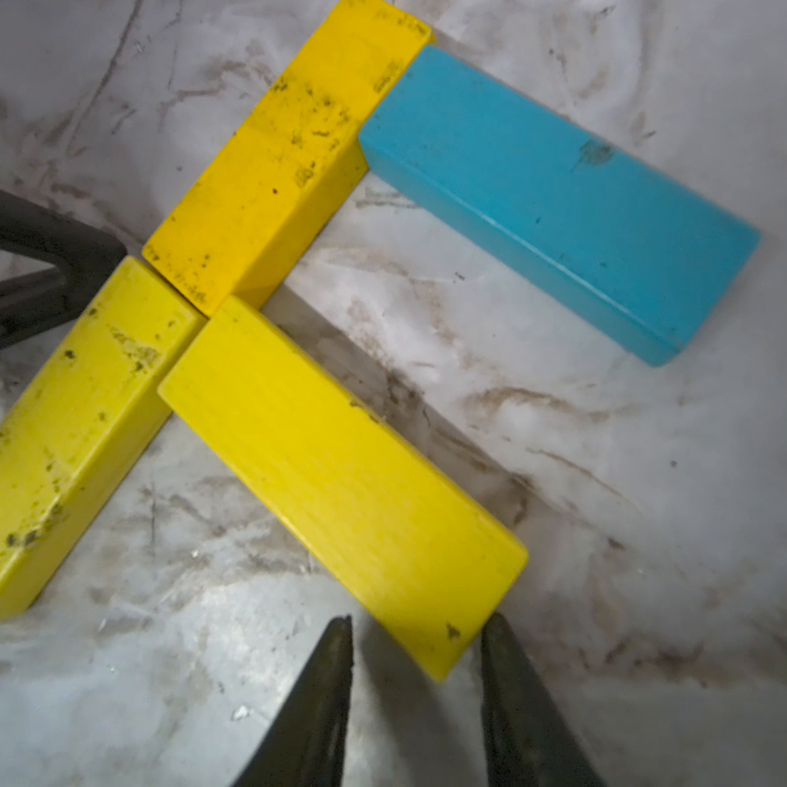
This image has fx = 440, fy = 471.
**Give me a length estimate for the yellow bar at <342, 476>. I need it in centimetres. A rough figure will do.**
roughly 9cm

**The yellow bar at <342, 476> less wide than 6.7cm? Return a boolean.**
true

